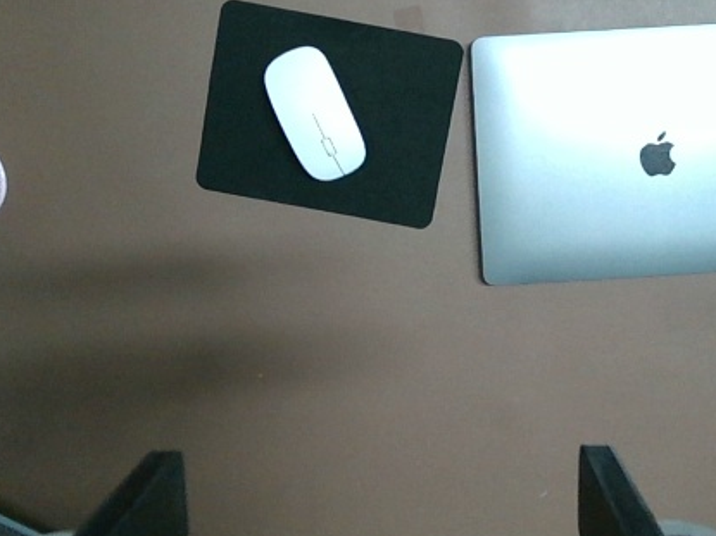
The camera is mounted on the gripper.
If a gripper can open just wide enough to grasp the white mouse, can it open wide enough to grasp the laptop? -> No.
Splitting the picture with one vertical line so the white mouse and the laptop land on different sides, which side gets the white mouse: left or right? -> Left.
Which word wrongly describes where the laptop is relative to the white mouse, right or left? -> Left.
Should the robot plan a wider path for the laptop than for the white mouse? -> Yes.
